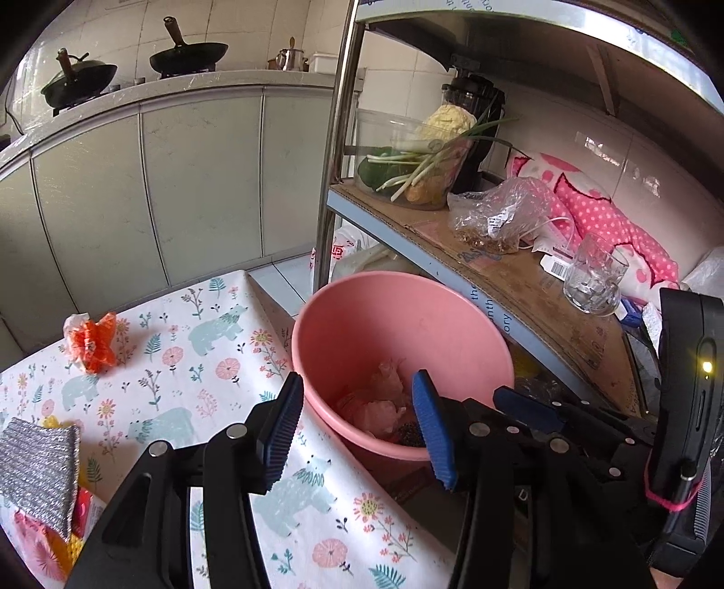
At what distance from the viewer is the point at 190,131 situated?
23.21 inches

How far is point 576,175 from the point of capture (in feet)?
1.30

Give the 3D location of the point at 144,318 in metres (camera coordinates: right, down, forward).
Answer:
(-0.225, 0.011, 0.228)

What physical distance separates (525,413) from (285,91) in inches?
39.56

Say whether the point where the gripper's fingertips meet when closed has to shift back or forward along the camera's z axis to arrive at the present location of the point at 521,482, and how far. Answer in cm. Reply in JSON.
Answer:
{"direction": "back", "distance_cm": 7.0}

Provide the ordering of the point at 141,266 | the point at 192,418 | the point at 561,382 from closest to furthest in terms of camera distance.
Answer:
the point at 192,418
the point at 561,382
the point at 141,266

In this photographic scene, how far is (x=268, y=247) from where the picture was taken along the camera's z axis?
3.484 feet

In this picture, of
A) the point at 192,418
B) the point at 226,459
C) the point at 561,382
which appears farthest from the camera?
the point at 561,382

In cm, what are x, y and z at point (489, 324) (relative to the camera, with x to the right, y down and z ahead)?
(15.0, 1.9, 29.7)

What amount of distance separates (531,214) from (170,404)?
1.504 feet

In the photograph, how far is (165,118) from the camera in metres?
0.51

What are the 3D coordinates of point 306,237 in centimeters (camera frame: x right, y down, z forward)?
(-22.9, -30.2, 115.6)

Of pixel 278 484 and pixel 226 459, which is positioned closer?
pixel 226 459

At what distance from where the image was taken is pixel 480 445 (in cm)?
6.8

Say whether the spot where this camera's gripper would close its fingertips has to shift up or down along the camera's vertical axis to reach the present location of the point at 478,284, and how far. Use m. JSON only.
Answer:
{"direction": "up", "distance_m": 0.064}

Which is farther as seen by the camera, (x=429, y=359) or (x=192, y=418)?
(x=429, y=359)

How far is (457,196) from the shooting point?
1.269 feet

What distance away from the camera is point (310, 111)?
785 mm

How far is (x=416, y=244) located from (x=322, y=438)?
301 millimetres

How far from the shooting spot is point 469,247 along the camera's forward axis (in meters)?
0.37

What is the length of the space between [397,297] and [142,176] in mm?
823

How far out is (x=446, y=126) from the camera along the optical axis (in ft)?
1.26

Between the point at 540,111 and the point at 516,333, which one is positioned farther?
the point at 540,111

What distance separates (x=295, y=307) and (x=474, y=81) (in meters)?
0.90

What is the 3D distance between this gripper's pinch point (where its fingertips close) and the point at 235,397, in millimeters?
130

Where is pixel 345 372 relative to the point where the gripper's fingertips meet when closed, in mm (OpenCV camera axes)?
(-19, 55, 257)

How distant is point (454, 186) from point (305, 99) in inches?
26.13
